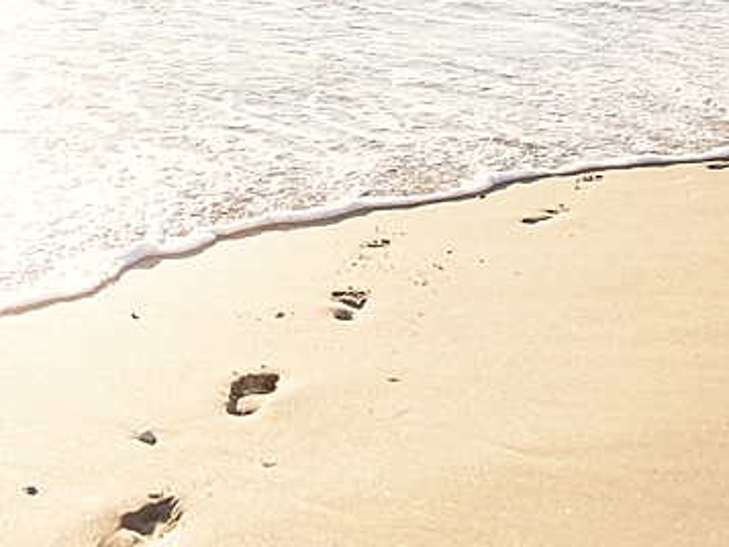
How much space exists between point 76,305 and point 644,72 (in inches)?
155

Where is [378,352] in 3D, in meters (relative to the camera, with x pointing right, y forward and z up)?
(0.02, 2.94, -0.20)

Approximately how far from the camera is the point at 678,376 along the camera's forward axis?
2.92 meters

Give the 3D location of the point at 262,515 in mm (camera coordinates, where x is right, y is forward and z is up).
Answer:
(-214, 2247, -477)

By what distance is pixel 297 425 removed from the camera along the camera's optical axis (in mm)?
2573

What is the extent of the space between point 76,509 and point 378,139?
2.72 metres

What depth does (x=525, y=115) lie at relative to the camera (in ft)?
16.8

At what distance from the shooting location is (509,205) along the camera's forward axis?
160 inches

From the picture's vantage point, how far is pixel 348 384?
2.78 meters

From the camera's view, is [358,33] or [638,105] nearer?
[638,105]

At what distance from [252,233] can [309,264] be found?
0.29 metres

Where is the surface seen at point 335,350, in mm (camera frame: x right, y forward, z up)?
(-86, 2937, -195)

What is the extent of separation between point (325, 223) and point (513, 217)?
2.18ft

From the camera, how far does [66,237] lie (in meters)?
3.46

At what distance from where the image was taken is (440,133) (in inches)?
188

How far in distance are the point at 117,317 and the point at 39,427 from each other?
58 cm

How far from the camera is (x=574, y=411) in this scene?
8.91ft

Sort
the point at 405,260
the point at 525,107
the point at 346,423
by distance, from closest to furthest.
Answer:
the point at 346,423 → the point at 405,260 → the point at 525,107

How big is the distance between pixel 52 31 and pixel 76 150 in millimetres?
2480

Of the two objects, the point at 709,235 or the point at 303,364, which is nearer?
the point at 303,364

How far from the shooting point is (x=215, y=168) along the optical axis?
4.17m

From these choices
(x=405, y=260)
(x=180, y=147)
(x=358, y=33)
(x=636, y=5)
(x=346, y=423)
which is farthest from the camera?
(x=636, y=5)
